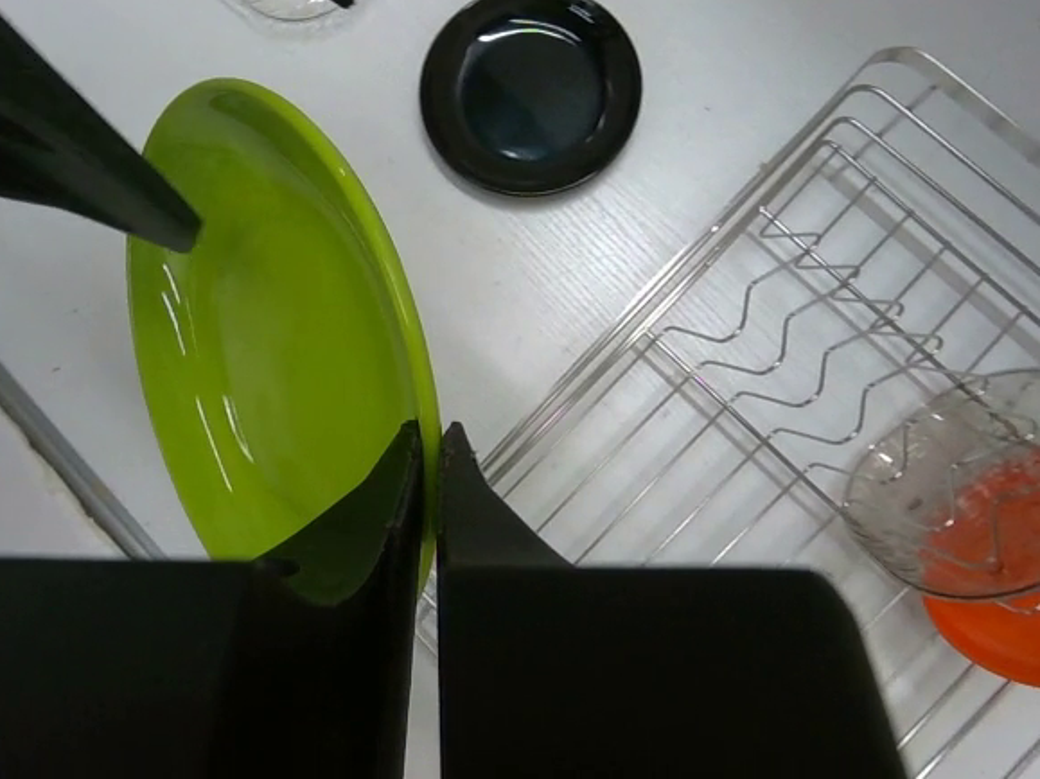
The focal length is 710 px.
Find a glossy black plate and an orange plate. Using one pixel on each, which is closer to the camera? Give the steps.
Glossy black plate: at (530, 78), depth ≈ 48.2 cm
Orange plate: at (997, 636), depth ≈ 35.7 cm
Compare the depths: 35.7 < 48.2
Closer to the camera: orange plate
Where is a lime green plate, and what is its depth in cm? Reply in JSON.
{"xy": [279, 343], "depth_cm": 20.6}
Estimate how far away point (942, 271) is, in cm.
45.3
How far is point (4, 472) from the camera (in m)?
0.50
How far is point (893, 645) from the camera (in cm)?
43.8
